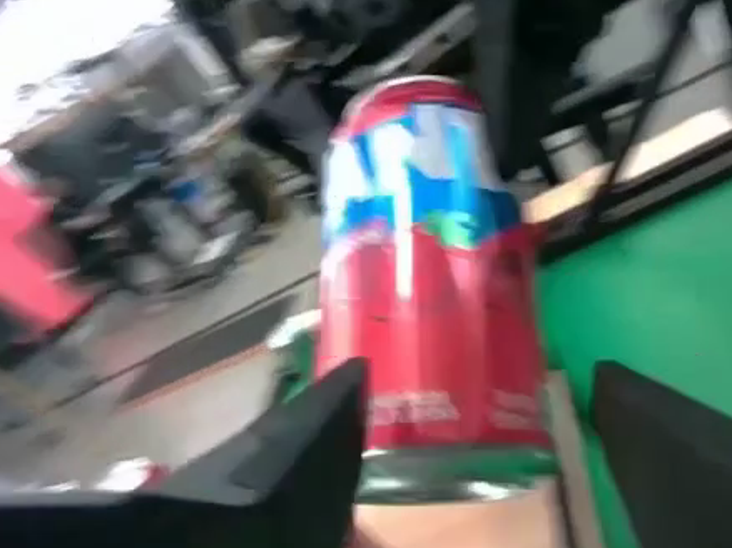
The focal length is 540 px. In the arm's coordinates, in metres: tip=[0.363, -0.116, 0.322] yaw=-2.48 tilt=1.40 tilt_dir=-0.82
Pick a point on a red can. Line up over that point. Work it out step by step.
Red can: pixel (428, 283)
Going straight down, the gripper lands at: (525, 445)
Offset right in the picture ≈ -0.006 m
Offset up in the picture ≈ 0.027 m
Picture right, in the arm's axes = (cos(yaw), sin(yaw)) = (cos(-2.48), sin(-2.48)) = (-0.789, -0.614)
Picture up, in the arm's axes = (-sin(yaw), cos(yaw)) = (0.614, -0.789)
Move = offset right · picture right + offset up · picture up = -0.006 · (-0.789, -0.614) + 0.027 · (0.614, -0.789) = (0.021, -0.018) m
New position = tip + move = (0.363, -0.116) + (0.021, -0.018) = (0.384, -0.134) m
Length of the move = √(0.021² + (-0.018)²) = 0.028 m
Lined up before moving (within 0.02 m)? 0.028 ≥ 0.02, so no
